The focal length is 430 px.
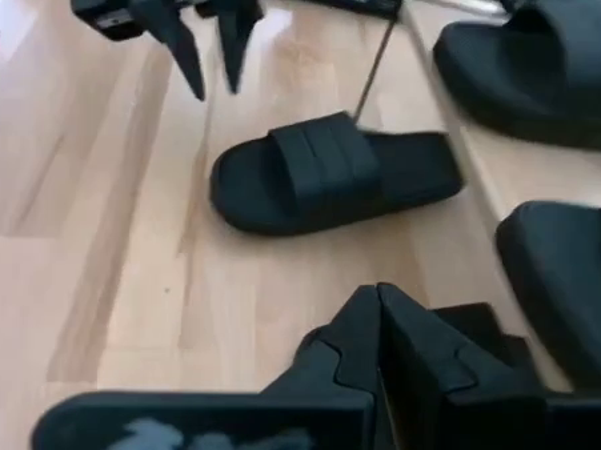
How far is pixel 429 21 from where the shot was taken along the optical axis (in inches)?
13.33

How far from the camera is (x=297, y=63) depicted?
544 millimetres

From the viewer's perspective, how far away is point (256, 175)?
1.169ft

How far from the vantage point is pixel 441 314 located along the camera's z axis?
28.1 cm

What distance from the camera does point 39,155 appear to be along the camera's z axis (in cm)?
37.5

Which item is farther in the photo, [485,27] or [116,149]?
[116,149]

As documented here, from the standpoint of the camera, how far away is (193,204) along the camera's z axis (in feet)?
1.23

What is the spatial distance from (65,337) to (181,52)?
0.740ft

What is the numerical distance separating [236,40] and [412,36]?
139mm

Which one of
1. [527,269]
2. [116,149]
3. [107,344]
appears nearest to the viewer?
[527,269]

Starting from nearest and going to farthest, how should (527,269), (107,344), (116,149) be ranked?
(527,269) → (107,344) → (116,149)

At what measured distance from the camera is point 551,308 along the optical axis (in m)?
0.16

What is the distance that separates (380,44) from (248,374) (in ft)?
1.69

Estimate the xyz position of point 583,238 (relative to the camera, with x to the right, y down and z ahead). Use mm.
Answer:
(123, 6, 176)

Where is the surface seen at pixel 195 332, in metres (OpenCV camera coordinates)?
(-0.072, 0.074, 0.300)

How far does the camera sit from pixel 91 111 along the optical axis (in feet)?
1.38

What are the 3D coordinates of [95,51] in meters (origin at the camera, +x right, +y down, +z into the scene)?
(-0.221, -0.188, 0.479)

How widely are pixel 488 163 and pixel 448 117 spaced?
0.165 feet

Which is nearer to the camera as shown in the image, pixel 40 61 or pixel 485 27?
pixel 485 27

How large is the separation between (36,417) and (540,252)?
0.28 metres

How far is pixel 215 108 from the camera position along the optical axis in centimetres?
45.9

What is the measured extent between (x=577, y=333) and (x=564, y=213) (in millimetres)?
59

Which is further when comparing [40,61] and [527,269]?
[40,61]
